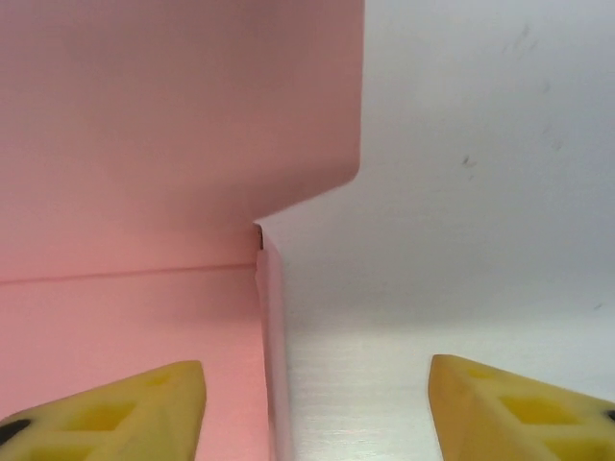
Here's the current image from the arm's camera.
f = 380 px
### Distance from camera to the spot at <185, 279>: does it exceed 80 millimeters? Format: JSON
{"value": true}

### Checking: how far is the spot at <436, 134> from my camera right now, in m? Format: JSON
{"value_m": 0.174}

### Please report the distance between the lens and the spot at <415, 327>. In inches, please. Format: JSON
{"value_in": 6.3}

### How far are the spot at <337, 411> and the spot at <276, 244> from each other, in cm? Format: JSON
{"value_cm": 7.5}

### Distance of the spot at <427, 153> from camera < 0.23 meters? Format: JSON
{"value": true}

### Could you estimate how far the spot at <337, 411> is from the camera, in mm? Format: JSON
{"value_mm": 155}

